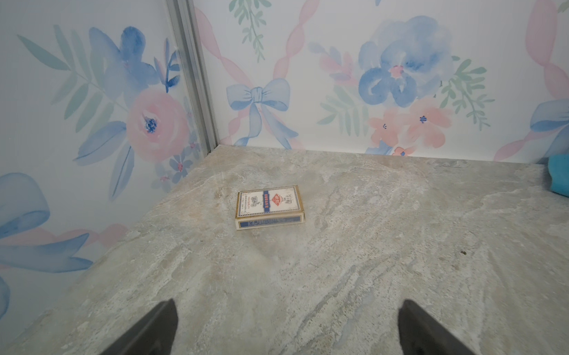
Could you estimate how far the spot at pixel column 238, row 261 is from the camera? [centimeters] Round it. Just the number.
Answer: 26
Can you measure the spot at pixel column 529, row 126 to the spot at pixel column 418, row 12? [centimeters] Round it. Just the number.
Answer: 27
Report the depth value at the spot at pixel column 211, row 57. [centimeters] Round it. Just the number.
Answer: 48
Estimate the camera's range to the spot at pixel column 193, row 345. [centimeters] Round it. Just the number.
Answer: 19
